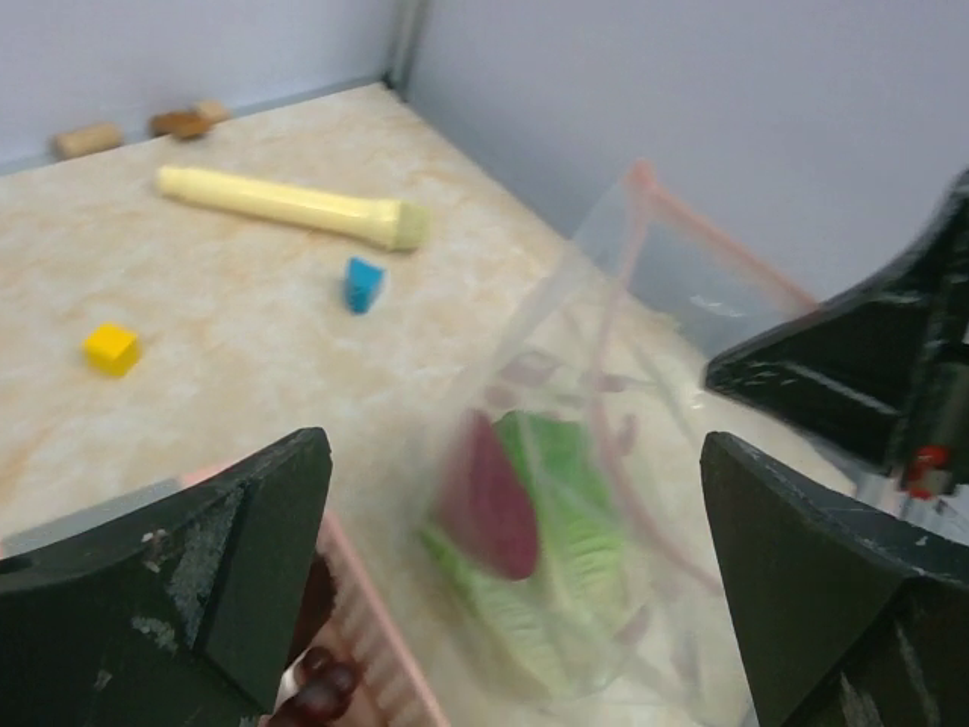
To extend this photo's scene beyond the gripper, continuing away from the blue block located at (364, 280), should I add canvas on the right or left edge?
right
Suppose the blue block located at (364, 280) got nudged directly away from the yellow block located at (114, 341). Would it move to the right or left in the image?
right
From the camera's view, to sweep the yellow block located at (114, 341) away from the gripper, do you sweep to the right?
no
